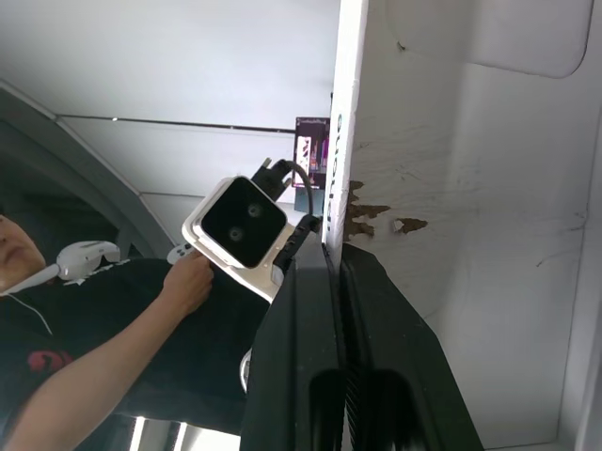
Between point <530, 412> and point <231, 232>, the one that lies farther from the camera is point <231, 232>.
The picture puts point <55, 408> at a depth of 22.2 in.
The camera sees point <557, 311> at a depth of 5.8 in.
Comparing point <282, 231> and point <508, 125>, the more distant object is point <282, 231>.
Point <572, 425> appears at a camera distance of 5.7 in.
A string stretched from point <508, 125> to point <557, 311> would measure 3.0 in.
